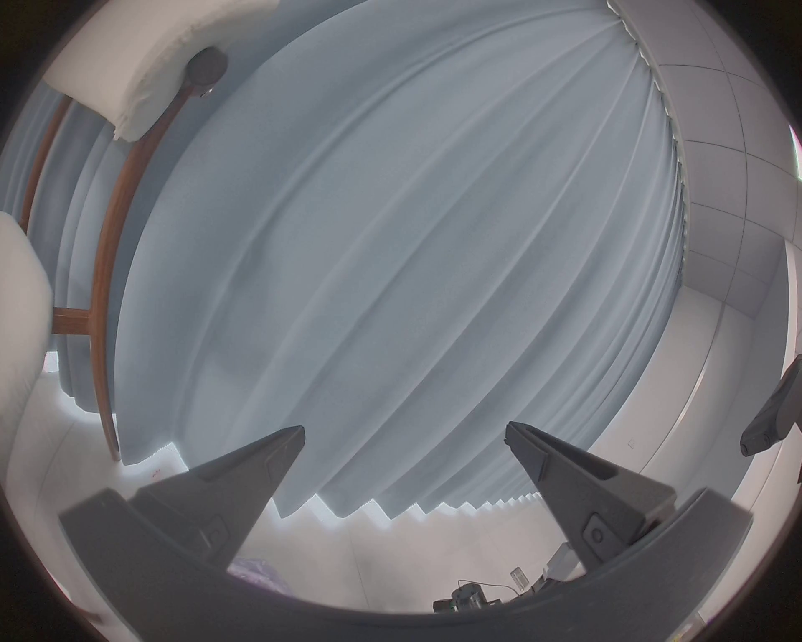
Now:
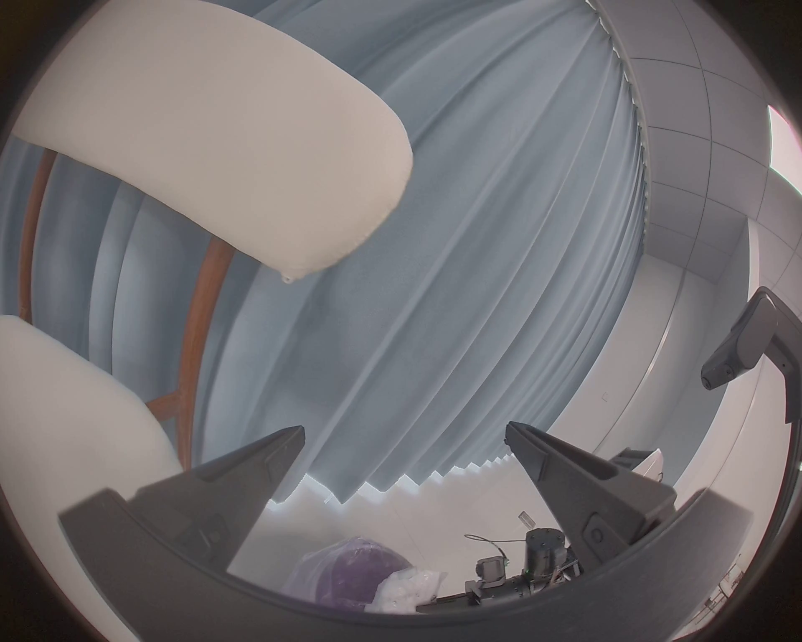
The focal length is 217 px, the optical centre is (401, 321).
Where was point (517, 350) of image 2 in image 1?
[533, 368]
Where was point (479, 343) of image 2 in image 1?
[478, 347]
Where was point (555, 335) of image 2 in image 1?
[584, 357]
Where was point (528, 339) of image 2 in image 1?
[548, 355]
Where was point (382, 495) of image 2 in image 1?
[339, 521]
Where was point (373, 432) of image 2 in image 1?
[321, 441]
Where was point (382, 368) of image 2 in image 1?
[340, 359]
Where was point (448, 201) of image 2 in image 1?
[417, 129]
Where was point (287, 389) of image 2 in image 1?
[215, 357]
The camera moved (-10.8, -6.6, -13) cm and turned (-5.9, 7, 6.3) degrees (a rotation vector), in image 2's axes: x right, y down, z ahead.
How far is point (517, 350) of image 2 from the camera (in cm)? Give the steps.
Match in image 1: (533, 368)
Lens distortion: too large to triangulate
Depth by eye ≈ 67.6 cm
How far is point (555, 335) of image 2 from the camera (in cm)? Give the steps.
Match in image 1: (584, 357)
Lens distortion: too large to triangulate
Depth by eye ≈ 80.8 cm
